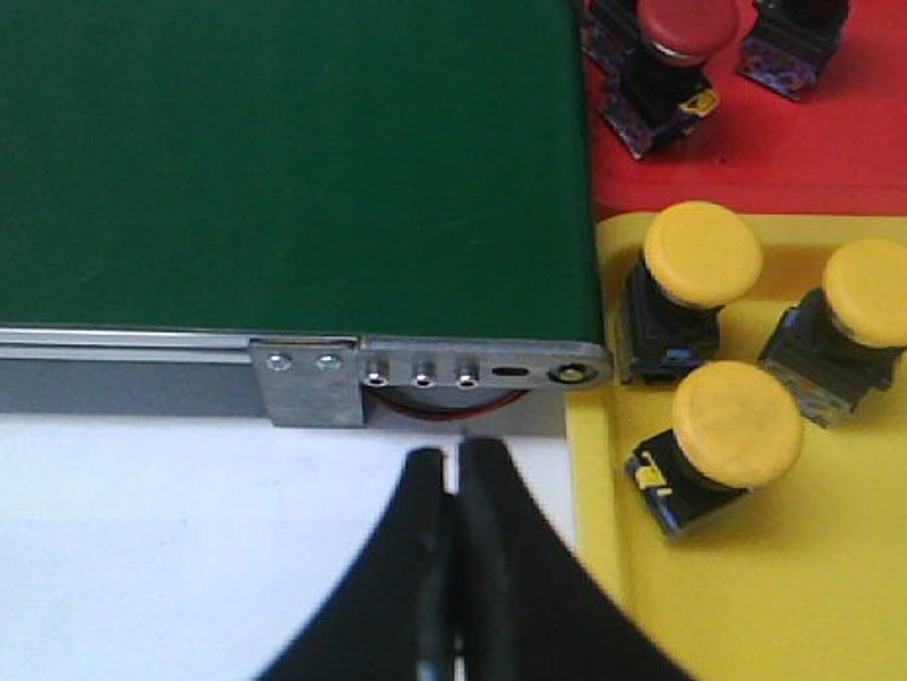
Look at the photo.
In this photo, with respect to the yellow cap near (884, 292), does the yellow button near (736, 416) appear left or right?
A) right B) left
B

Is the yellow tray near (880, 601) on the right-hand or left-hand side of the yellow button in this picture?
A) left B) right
B

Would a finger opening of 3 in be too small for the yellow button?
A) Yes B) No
B

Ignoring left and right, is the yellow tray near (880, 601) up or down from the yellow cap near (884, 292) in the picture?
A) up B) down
B

